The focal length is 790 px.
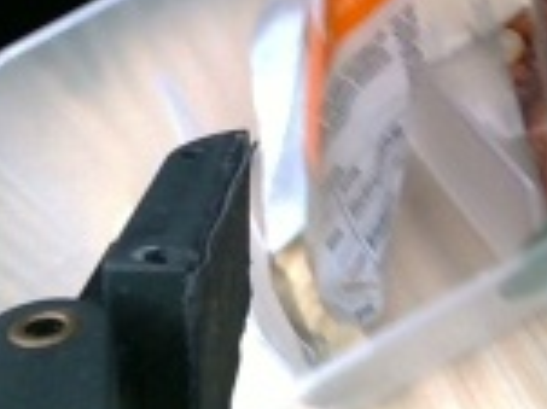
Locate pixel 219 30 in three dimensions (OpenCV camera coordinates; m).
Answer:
(-0.020, -0.065, 0.293)

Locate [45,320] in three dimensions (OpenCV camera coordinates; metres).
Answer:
(-0.020, 0.010, 0.072)

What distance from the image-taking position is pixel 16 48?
275mm

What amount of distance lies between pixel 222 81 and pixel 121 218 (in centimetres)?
7.2

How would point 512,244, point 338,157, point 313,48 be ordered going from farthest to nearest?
point 512,244, point 338,157, point 313,48

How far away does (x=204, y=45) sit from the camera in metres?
0.29

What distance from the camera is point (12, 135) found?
28.0 centimetres

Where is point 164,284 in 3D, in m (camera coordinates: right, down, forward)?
(-0.009, 0.007, 0.072)

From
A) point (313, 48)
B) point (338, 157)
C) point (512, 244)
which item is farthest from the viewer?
point (512, 244)

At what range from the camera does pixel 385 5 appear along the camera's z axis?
8.74 inches

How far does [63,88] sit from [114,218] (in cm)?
6.4

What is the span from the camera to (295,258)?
9.47 inches

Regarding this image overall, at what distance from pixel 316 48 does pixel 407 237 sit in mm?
122

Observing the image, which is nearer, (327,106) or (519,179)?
(327,106)

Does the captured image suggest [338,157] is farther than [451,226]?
No

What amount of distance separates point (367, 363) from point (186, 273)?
0.16 metres

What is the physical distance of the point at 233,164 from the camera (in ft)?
0.30

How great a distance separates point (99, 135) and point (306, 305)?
0.12m

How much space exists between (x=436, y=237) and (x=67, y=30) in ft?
0.49

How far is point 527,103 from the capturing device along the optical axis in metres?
0.29

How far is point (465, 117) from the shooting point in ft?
1.02

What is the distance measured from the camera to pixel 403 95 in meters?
0.24
